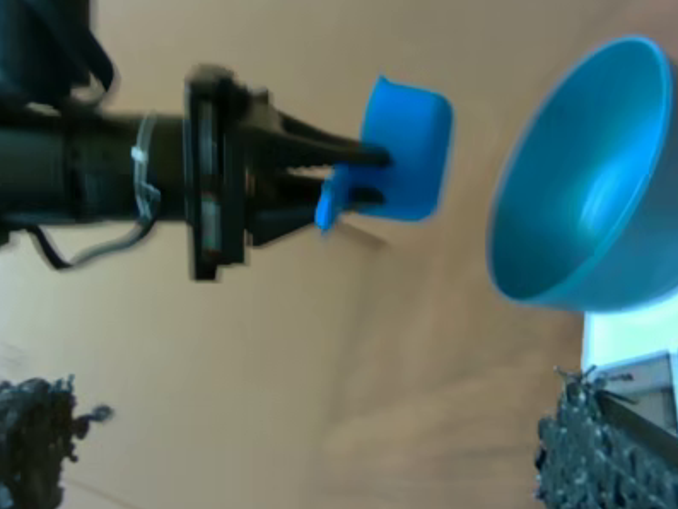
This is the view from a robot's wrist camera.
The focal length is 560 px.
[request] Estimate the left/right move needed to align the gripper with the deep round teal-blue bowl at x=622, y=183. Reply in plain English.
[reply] It comes to 20.4 centimeters to the right.
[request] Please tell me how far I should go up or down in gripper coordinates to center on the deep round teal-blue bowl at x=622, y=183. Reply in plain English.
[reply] Move 6.9 centimeters down.
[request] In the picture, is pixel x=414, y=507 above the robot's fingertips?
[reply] No.
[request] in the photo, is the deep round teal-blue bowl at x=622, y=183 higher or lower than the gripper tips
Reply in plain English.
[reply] The deep round teal-blue bowl at x=622, y=183 is higher in the photo.
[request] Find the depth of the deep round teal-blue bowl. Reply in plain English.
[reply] It's about 37.0 centimeters away.
